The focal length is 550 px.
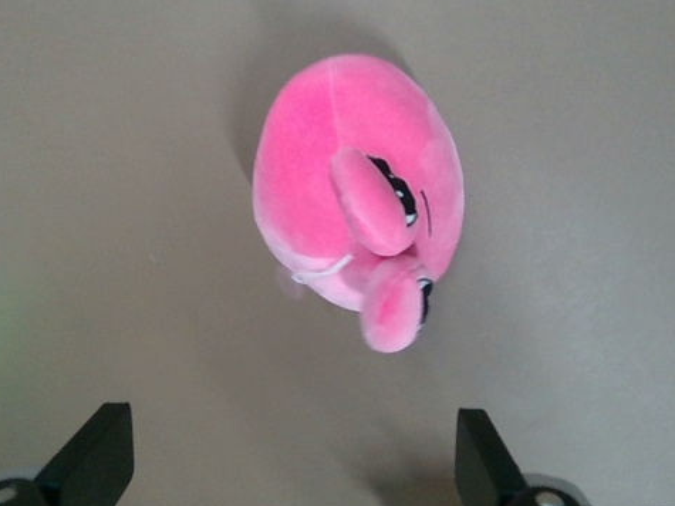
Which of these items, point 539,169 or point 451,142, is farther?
point 539,169

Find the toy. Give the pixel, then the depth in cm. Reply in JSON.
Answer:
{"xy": [354, 206], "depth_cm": 27.5}

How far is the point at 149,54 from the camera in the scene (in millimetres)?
441

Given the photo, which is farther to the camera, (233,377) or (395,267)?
(233,377)

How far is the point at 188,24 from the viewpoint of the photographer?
42.9 cm

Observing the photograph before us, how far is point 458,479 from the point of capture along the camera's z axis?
0.153 m

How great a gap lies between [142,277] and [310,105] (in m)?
0.272

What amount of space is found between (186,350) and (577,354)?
1.207 feet

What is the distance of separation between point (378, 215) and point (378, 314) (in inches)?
2.37

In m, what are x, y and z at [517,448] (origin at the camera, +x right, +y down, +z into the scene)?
(0.176, 0.191, 0.546)

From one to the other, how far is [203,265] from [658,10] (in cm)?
41.7

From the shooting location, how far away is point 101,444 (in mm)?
131

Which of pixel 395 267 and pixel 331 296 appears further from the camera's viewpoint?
pixel 331 296

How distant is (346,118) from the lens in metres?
0.332

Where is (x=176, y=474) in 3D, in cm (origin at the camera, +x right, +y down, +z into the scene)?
(-17.7, 24.3, 60.9)

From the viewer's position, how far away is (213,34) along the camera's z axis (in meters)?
0.430

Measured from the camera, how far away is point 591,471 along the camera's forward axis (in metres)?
0.547

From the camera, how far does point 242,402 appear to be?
0.562 metres
